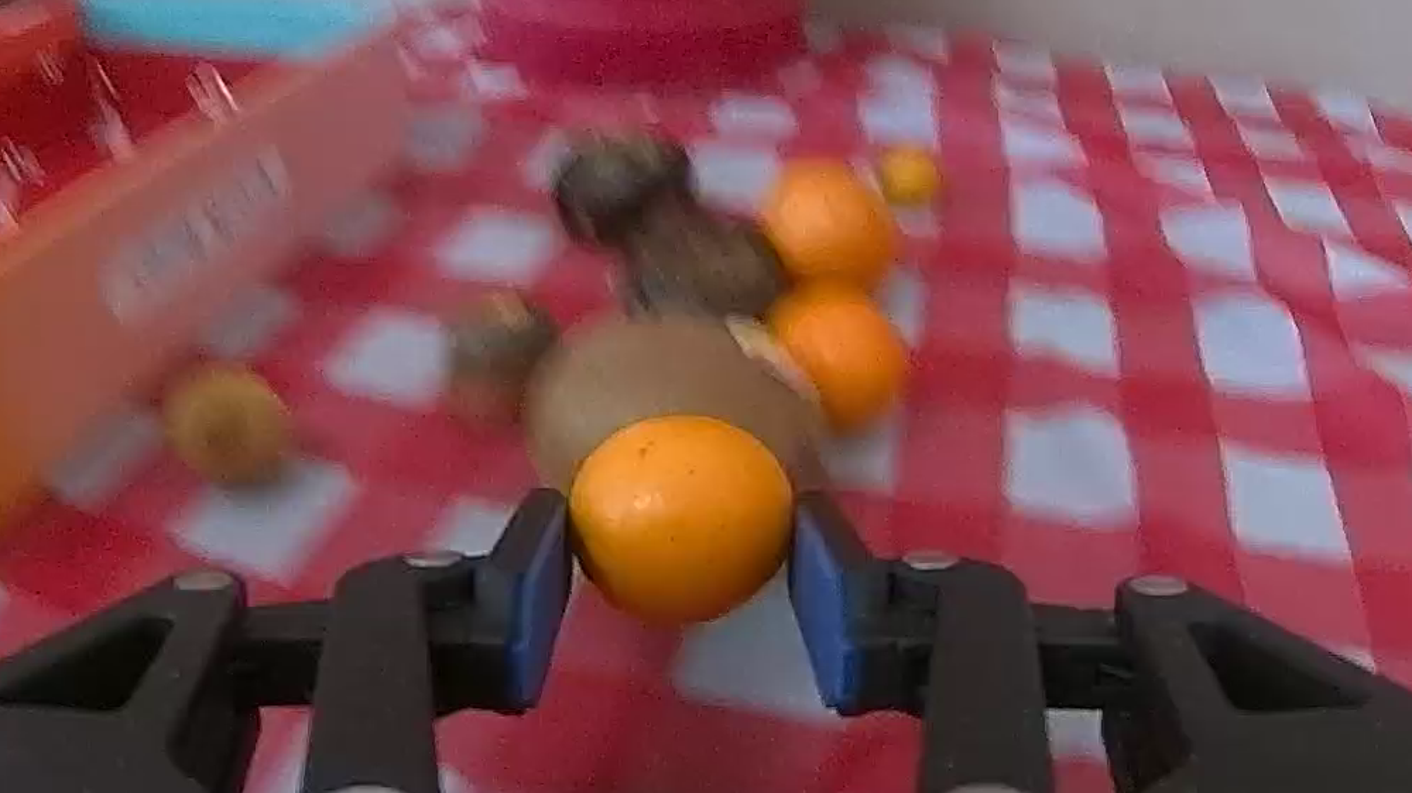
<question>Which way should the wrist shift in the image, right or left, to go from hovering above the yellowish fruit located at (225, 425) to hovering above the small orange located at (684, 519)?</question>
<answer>Right.</answer>
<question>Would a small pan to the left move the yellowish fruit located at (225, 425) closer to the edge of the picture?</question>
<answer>No.</answer>
